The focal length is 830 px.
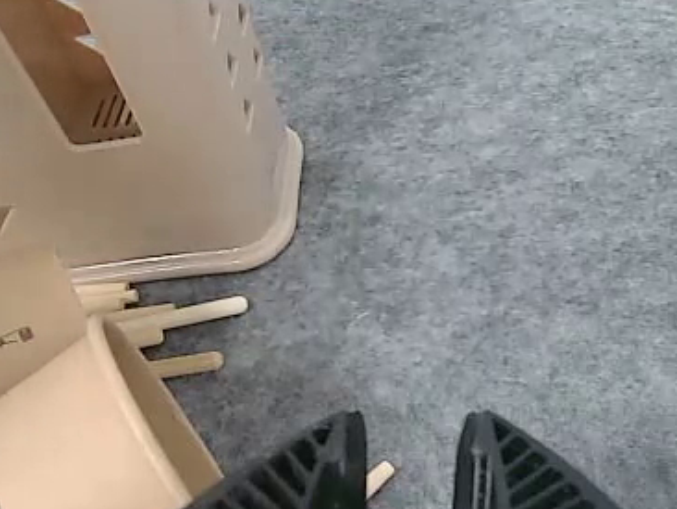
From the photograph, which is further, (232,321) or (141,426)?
(232,321)

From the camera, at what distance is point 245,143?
0.259 metres

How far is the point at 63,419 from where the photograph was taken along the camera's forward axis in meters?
0.162

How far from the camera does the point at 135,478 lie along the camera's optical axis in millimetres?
153

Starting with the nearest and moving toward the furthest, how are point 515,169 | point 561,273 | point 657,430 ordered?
point 657,430 → point 561,273 → point 515,169

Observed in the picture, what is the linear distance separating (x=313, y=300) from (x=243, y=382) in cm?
3.4

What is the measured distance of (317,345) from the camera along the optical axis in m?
0.255

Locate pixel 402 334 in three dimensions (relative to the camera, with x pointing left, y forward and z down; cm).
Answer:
(-1.9, 25.0, 2.4)

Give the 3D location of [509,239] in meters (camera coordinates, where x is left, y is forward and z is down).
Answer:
(-0.055, 0.265, -0.005)

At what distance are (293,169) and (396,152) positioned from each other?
0.039m

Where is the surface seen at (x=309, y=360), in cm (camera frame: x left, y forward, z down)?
(0.8, 25.1, 3.2)

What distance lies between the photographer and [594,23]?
13.11 inches

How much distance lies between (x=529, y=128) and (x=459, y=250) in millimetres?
63

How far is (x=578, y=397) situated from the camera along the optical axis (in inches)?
8.69

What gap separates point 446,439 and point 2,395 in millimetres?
108

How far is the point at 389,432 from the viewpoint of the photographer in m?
0.228

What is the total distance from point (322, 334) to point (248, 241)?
1.72 inches

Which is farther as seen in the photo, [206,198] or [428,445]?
[206,198]

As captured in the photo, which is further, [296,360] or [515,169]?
[515,169]

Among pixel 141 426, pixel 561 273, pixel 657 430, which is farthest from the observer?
pixel 561 273

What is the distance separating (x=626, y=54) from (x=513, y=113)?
0.174 ft

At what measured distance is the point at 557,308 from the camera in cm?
24.2

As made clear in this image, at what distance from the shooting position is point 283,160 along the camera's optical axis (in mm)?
297
